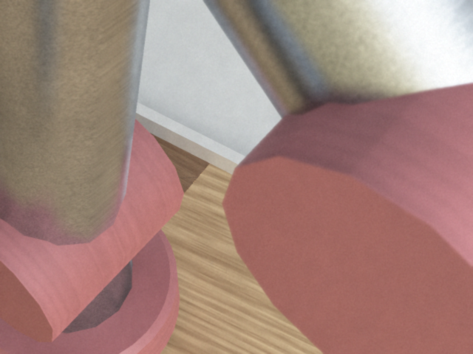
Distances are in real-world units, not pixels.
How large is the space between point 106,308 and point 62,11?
28.3 cm

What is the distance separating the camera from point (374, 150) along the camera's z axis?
0.242 m

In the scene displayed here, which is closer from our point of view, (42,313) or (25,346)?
(42,313)

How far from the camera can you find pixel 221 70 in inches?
30.15

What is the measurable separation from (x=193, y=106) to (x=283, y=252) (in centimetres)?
47.0

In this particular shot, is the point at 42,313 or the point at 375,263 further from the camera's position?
the point at 42,313

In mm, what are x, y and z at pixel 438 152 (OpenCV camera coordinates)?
(44, -5, 242)

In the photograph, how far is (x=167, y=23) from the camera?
79.0cm

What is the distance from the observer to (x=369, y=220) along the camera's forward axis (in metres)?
0.246

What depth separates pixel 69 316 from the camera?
555 millimetres

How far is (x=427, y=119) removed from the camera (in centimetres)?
24.7

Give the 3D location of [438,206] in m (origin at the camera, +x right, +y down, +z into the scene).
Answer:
(0.042, 0.006, 0.234)

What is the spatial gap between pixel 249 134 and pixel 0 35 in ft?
1.197

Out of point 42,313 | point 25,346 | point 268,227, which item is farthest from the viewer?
point 25,346

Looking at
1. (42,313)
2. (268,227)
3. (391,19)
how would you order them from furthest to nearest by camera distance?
(42,313) > (268,227) > (391,19)

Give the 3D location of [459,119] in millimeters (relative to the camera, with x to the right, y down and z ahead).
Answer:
(49, -13, 246)

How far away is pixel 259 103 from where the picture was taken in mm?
750

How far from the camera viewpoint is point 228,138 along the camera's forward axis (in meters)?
0.734

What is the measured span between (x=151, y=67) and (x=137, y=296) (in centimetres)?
19.7

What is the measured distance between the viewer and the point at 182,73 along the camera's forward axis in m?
0.765

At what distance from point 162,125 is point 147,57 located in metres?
0.071
